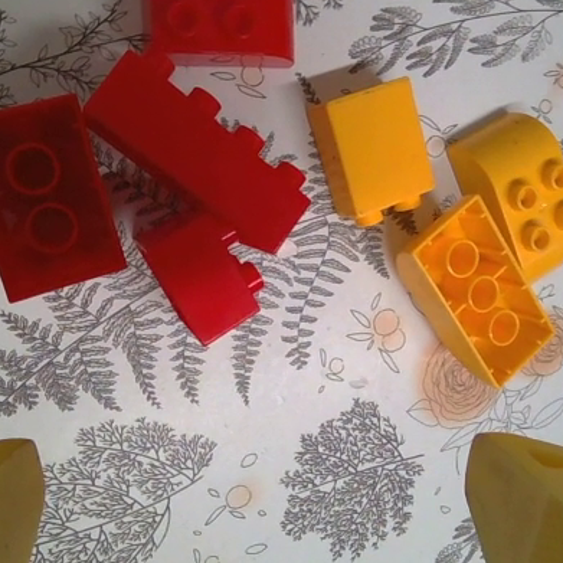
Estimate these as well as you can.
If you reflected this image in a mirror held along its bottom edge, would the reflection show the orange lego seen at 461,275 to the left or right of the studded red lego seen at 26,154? right
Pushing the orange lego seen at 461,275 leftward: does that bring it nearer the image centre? yes
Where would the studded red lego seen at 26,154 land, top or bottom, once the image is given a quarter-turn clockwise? top
